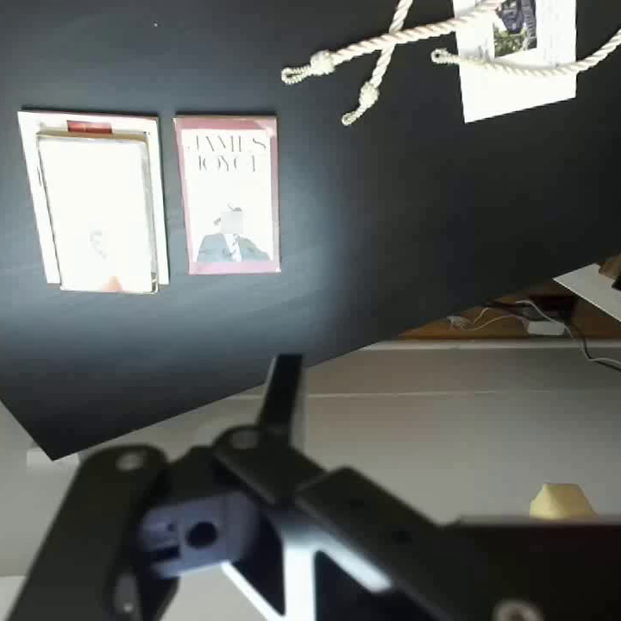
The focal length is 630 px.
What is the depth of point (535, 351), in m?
1.456
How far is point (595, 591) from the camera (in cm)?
8.3
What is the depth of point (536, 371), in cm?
140.0
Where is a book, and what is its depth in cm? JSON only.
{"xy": [225, 143], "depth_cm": 68.6}
